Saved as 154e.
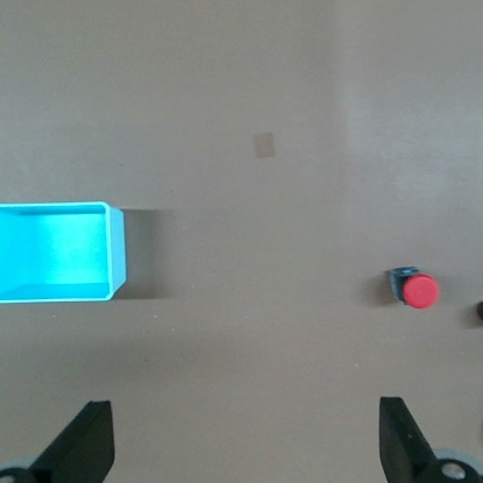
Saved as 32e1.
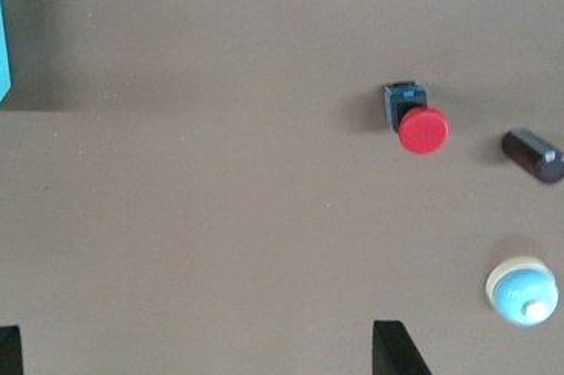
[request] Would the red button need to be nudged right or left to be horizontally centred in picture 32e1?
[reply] left
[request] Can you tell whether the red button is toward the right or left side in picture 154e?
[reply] right
